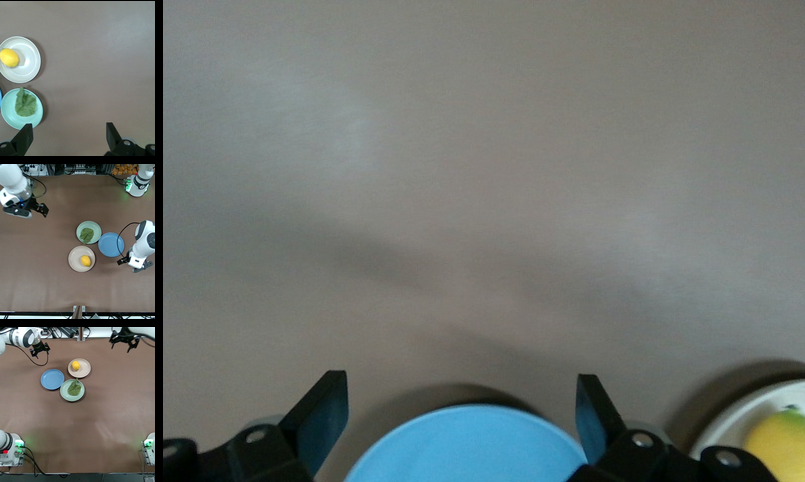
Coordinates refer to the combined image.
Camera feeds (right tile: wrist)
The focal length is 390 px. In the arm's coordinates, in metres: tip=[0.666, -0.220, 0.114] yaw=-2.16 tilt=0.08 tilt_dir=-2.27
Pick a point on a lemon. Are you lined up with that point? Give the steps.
Lemon: pixel (776, 446)
Spot straight below the gripper: (460, 316)
Gap right in the image ≈ 0.224 m
Gap up in the image ≈ -0.097 m
Image right, in the arm's axes = (cos(yaw), sin(yaw)) = (cos(-2.16), sin(-2.16)) = (-0.556, -0.831)
Image up, in the arm's axes = (-sin(yaw), cos(yaw)) = (0.831, -0.556)
Move = gap right · image right + gap up · image up = 0.224 · (-0.556, -0.831) + (-0.097) · (0.831, -0.556) = (-0.205, -0.132) m
Target = tip + move = (0.666, -0.220) + (-0.205, -0.132) = (0.461, -0.352) m
Length of the move = √((-0.205)² + (-0.132)²) = 0.244 m
Lined up (within 0.02 m)? 0.244 ≥ 0.02, so no
